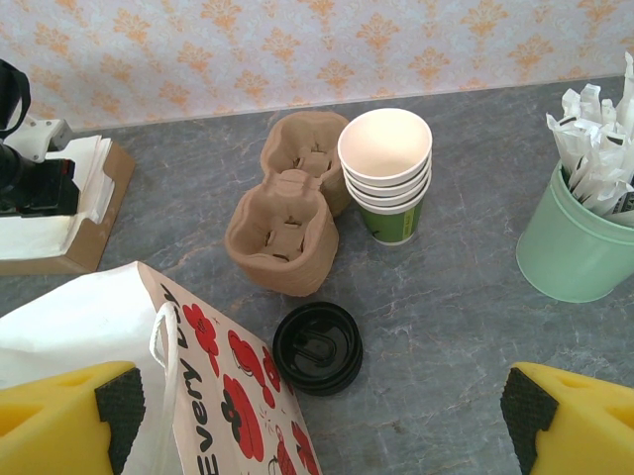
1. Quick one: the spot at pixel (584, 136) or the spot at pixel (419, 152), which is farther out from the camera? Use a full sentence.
For the spot at pixel (419, 152) versus the spot at pixel (584, 136), the deeper object is the spot at pixel (419, 152).
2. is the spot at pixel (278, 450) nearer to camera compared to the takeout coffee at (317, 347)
yes
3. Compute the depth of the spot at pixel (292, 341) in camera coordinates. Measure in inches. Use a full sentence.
The camera depth at the spot at pixel (292, 341) is 16.3 inches.
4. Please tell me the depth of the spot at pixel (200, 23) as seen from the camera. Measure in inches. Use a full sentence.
The distance from the camera to the spot at pixel (200, 23) is 21.9 inches.
